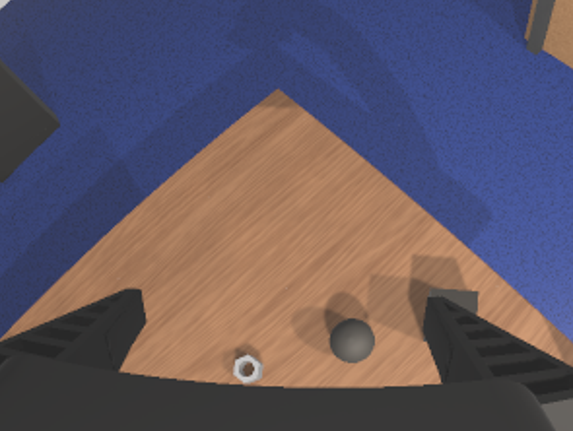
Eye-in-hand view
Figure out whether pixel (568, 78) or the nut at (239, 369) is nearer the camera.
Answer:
The nut at (239, 369)
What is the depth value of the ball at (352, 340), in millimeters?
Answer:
369 millimeters
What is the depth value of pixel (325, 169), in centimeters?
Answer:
49.6 centimeters
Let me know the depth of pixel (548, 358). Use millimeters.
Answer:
85 millimeters
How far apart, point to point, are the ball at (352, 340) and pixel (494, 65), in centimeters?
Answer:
164.9 centimeters
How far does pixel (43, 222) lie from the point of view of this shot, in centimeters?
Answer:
186.5 centimeters
